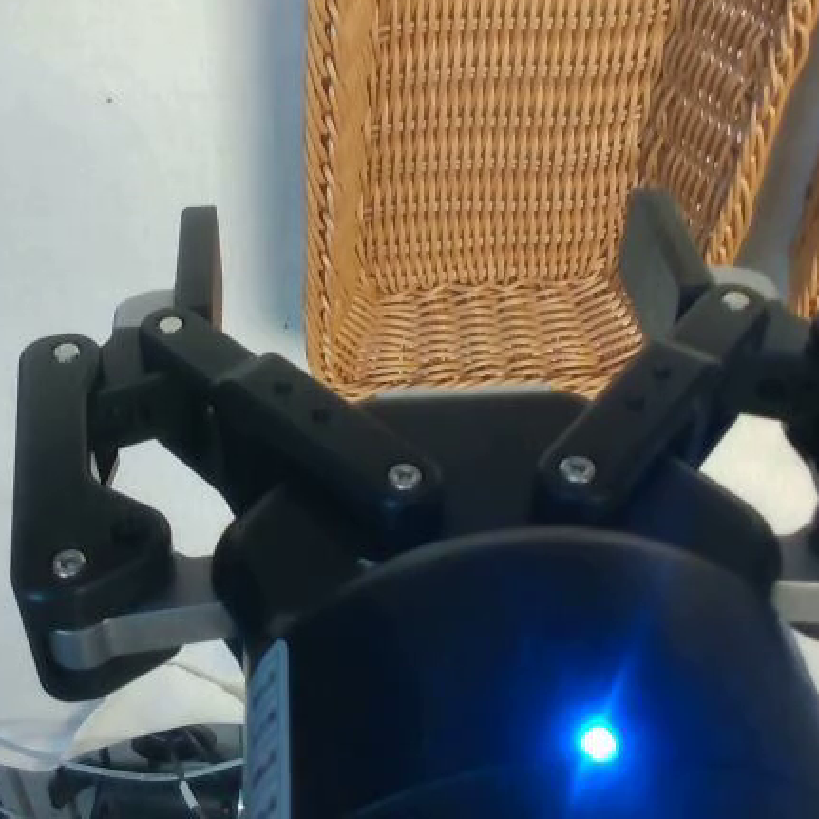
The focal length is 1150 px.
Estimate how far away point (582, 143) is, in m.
0.550
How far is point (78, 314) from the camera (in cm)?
62.5
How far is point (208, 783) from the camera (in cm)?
97.1
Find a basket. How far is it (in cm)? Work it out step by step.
Location: (519, 63)
Endpoints: (306, 152), (766, 152)
Apparent size = 766 - 306 = 460 px
True size: about 19.7 cm
Distance = focal length * true size / apparent size = 1150 * 19.7 / 460 = 49.2 cm
